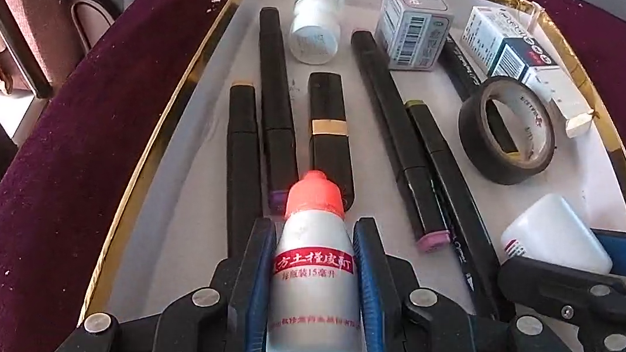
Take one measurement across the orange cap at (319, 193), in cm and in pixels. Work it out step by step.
Real size: about 1.7 cm
Edge pixels: (288, 194), (339, 193)
Size in the image = sqrt((339 - 288)^2 + (194 - 193)^2) = 51 px
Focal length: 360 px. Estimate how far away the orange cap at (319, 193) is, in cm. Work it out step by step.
Depth = focal length * real size / size in the image = 360 * 1.7 / 51 = 12.0 cm
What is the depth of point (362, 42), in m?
0.208
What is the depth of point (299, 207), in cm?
11.4
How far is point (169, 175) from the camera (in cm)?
13.3
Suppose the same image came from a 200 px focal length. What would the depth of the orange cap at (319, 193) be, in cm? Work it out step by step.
Depth = focal length * real size / size in the image = 200 * 1.7 / 51 = 6.7 cm
